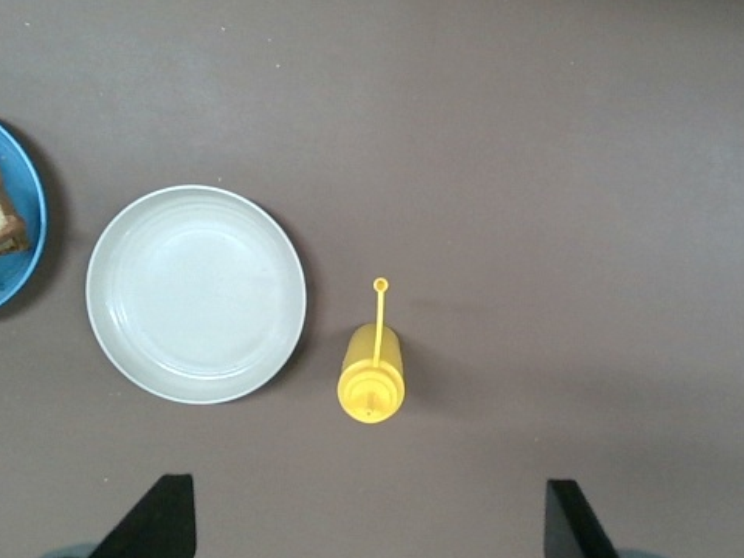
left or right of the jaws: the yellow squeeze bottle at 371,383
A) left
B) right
A) left

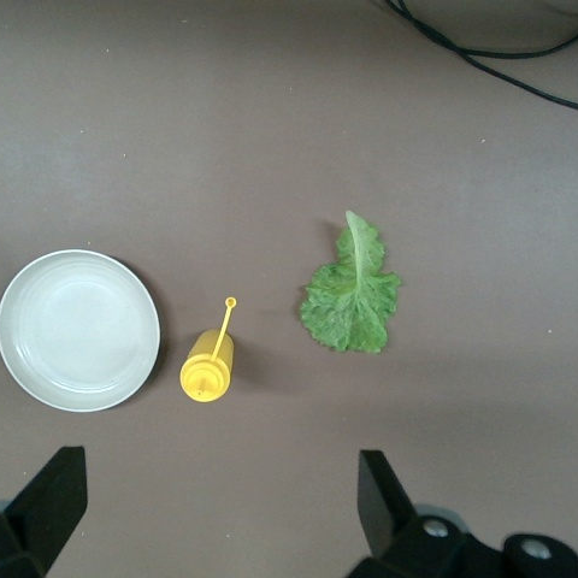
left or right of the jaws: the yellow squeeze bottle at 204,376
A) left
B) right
A) left

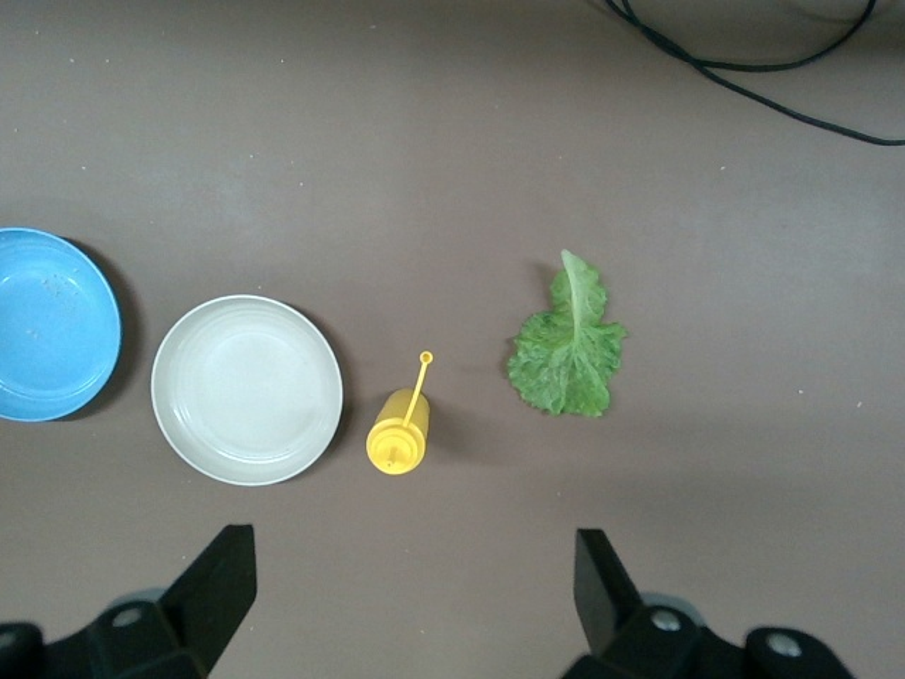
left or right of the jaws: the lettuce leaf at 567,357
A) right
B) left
A) right

